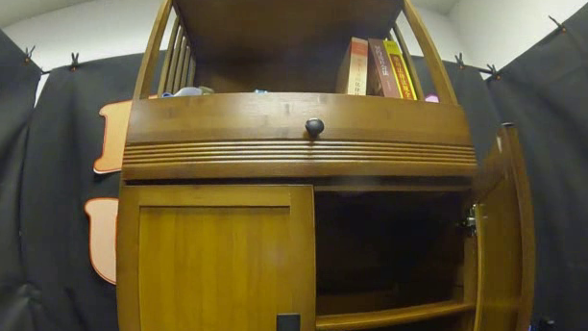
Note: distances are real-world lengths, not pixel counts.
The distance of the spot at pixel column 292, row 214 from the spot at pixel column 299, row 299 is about 5.4 in.
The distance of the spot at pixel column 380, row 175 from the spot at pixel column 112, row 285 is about 35.7 in.
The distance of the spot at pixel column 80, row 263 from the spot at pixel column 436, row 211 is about 42.9 in.
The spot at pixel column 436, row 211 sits 23.0 in from the camera.
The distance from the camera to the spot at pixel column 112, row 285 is 31.7 in.
